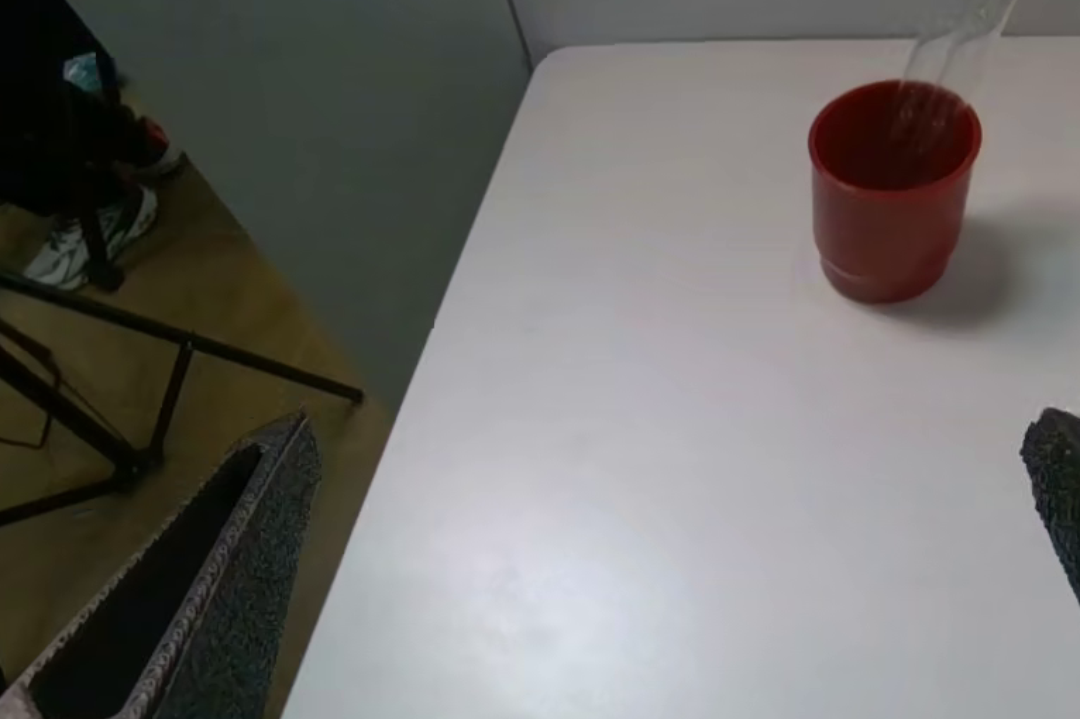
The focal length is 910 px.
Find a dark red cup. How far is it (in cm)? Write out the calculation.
Location: (900, 254)
Opposite edges: (856, 301), (908, 81)
Apparent size = sqrt((908 - 856)^2 + (301 - 81)^2) = 226 px
True size ≈ 11.4 cm
Depth = focal length * true size / apparent size = 910 * 11.4 / 226 = 45.9 cm
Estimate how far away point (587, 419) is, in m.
0.513
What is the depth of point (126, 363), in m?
1.744
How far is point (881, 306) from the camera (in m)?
0.510
